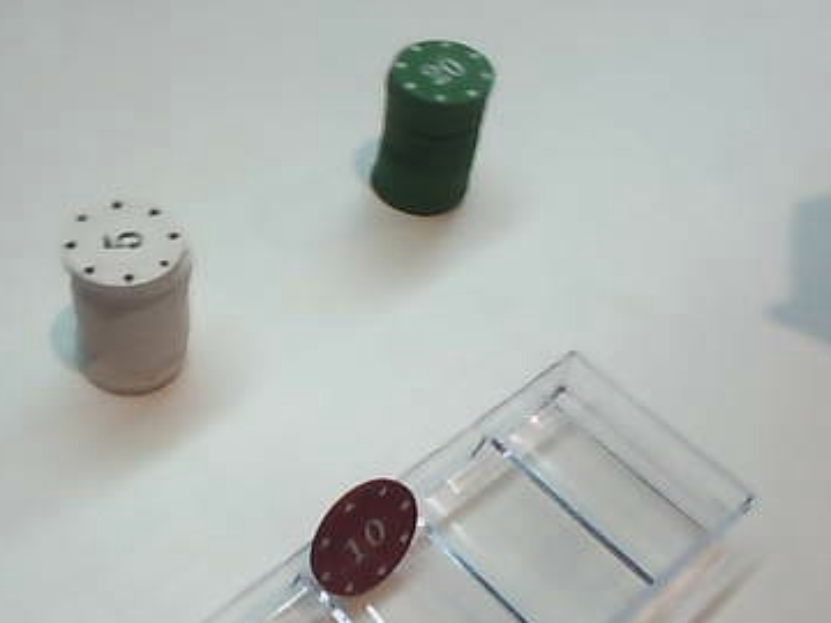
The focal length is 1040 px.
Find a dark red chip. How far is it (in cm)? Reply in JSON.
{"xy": [368, 536], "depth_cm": 30.8}
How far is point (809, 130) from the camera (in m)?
0.47
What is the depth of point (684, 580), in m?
0.33
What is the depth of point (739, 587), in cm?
33.2
